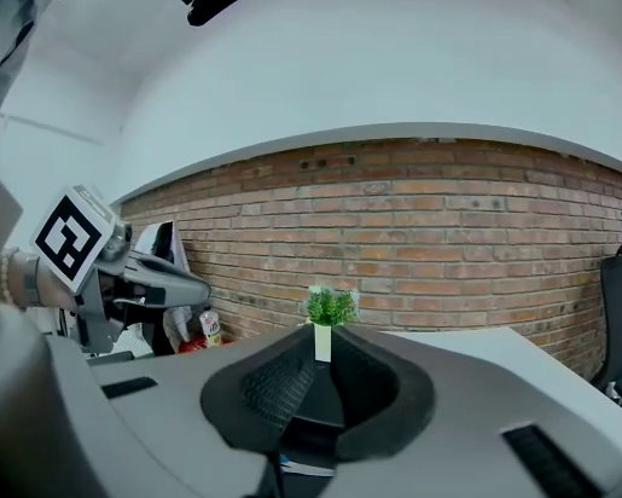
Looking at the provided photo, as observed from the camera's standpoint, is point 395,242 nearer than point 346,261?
Yes

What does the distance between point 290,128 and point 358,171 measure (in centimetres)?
30.1

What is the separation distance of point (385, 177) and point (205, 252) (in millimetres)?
980

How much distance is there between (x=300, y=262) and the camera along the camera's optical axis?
2.439 ft

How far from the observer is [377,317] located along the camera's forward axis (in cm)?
63.9

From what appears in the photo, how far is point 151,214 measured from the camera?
1.246 metres

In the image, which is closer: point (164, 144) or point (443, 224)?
point (443, 224)

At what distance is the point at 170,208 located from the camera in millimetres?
1115

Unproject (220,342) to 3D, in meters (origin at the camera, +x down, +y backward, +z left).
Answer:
(0.479, -0.840, 0.458)

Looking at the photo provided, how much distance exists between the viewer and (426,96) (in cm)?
40.6

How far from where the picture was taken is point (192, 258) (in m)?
1.013

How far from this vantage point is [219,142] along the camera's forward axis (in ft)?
2.340

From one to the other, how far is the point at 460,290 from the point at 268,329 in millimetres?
809

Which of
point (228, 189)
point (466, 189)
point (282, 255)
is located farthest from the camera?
point (228, 189)

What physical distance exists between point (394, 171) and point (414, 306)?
19.75 inches

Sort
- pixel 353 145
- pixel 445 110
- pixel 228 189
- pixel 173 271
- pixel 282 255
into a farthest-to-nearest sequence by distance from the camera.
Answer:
1. pixel 228 189
2. pixel 282 255
3. pixel 353 145
4. pixel 445 110
5. pixel 173 271

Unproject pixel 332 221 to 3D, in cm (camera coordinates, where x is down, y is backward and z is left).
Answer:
(-10.4, -68.9, -8.3)

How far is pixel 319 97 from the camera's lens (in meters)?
0.533

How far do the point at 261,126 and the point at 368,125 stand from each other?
0.421 m

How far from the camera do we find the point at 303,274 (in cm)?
74.0

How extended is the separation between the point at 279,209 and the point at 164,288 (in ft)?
2.124

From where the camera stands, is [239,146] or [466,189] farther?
[239,146]

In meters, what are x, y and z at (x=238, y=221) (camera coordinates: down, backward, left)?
(-0.130, -0.864, 0.358)
